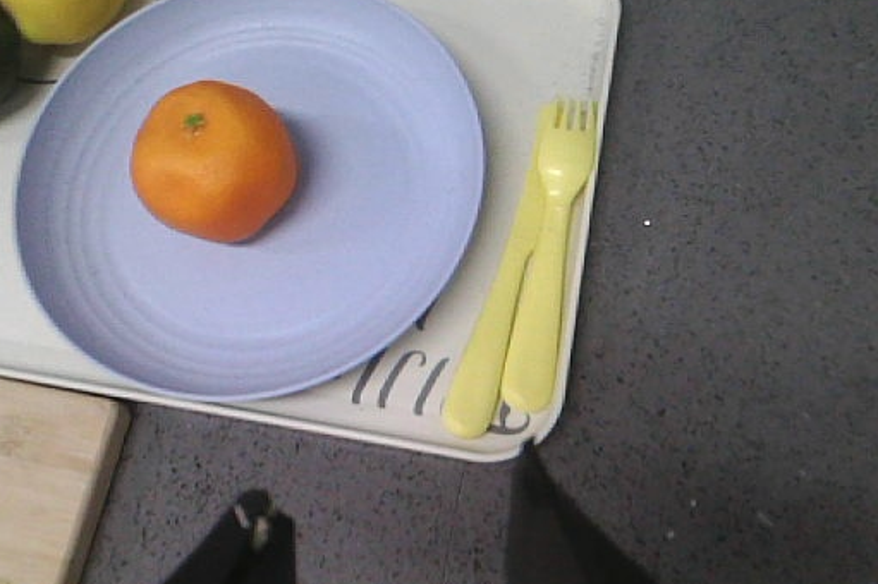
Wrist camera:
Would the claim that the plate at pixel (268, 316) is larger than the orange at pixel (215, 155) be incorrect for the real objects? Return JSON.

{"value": "no"}

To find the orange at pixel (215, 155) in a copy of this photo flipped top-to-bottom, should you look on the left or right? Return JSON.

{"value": "left"}

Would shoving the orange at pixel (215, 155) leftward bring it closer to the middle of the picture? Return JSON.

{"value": "no"}

